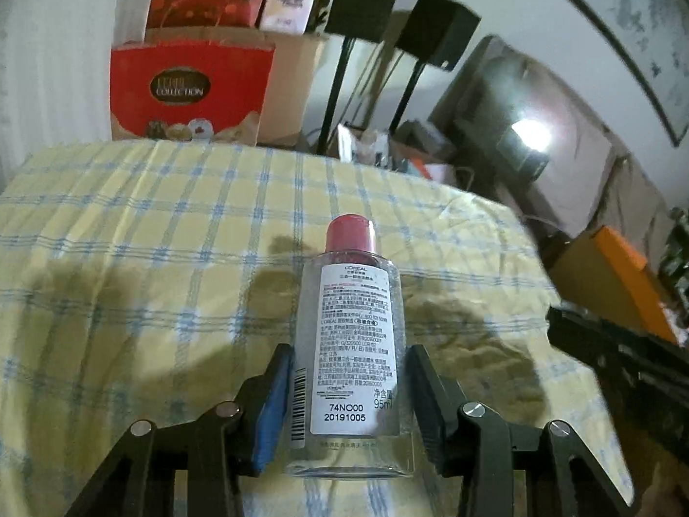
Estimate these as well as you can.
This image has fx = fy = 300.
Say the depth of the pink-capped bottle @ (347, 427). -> 8.6 cm
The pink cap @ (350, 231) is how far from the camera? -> 14.6 cm
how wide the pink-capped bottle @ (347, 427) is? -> 4.2 cm
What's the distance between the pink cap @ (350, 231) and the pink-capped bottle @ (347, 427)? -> 9.2 cm
